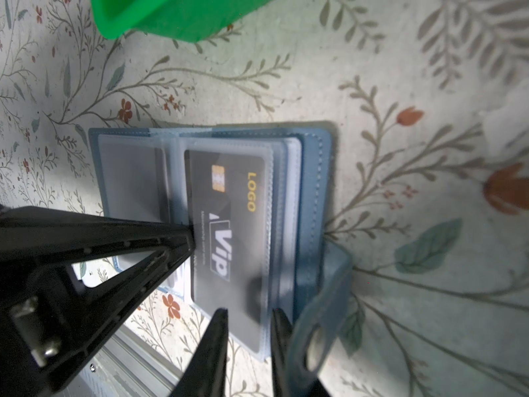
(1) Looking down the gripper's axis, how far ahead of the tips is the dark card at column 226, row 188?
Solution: 3.0 centimetres.
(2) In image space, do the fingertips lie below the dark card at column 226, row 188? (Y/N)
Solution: Y.
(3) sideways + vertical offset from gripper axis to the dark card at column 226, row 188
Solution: 0.9 centimetres left and 4.4 centimetres up.
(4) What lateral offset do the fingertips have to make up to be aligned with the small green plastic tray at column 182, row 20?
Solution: 2.4 centimetres left.
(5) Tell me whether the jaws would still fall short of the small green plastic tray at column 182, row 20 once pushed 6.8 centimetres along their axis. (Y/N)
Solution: N.
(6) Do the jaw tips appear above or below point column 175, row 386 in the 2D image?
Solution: Above.
